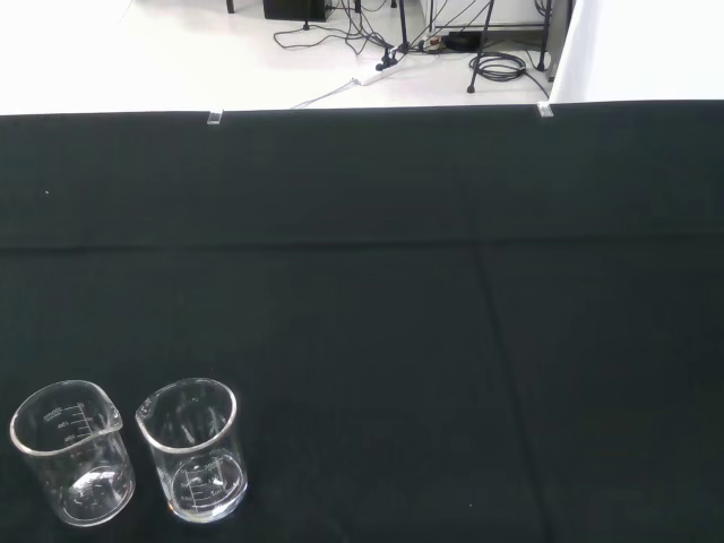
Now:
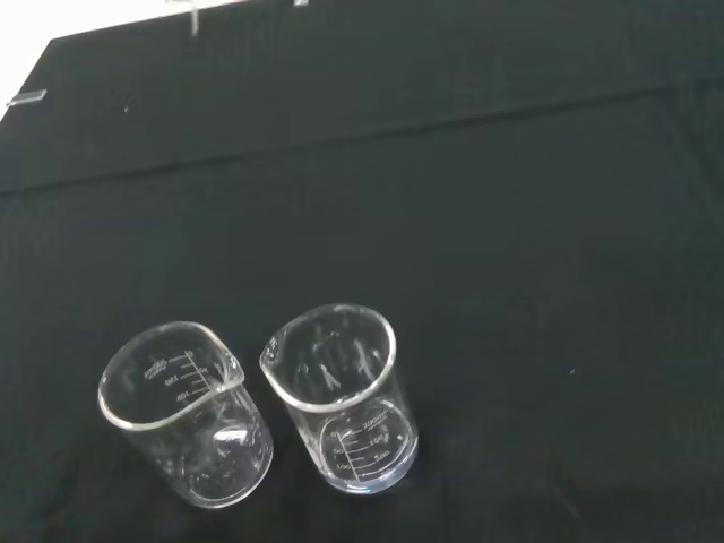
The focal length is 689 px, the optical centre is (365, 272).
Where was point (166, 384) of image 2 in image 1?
[59, 426]
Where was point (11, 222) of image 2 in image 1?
out of view
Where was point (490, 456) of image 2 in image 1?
[297, 502]
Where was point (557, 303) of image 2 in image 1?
[366, 395]
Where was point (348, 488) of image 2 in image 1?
[189, 517]
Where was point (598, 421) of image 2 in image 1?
[377, 482]
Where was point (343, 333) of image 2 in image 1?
[201, 400]
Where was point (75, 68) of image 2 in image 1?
[7, 147]
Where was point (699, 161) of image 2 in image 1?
[485, 302]
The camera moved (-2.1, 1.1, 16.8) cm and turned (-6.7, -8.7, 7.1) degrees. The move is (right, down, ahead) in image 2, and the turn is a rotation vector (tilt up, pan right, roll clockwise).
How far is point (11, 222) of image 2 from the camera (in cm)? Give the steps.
In image 1: out of view, so can't triangulate
Estimated depth ~ 64.4 cm
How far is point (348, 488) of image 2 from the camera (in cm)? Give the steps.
In image 1: (189, 517)
Lens distortion: small
Corrected for the turn = (189, 517) rotated by (6.7, 8.7, -7.1) degrees = (326, 437)
Disparity in y = 437 - 488 = -51 px
Pixels from centre = 437 - 272 = 165 px
Depth = (focal length * move down - pixels from centre * move ahead) / disparity = (689 * 1.1 - 165 * 16.8) / (-51) = (757.9 - 2772) / (-51) = -2014.1 / (-51) = 39.5 cm
